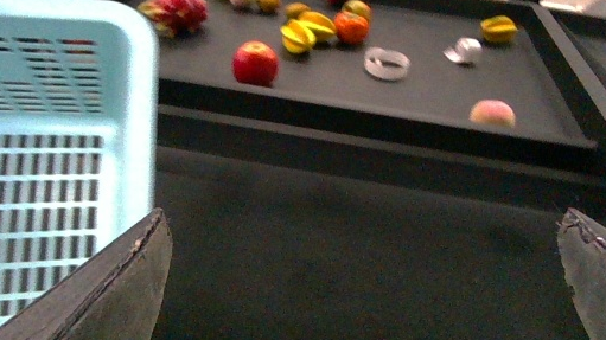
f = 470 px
Q: How far must I push the gripper forward so the fingertips line up with the basket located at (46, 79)?
A: 300 millimetres
Q: Checking alignment with the basket: does the arm go left or right?
A: left
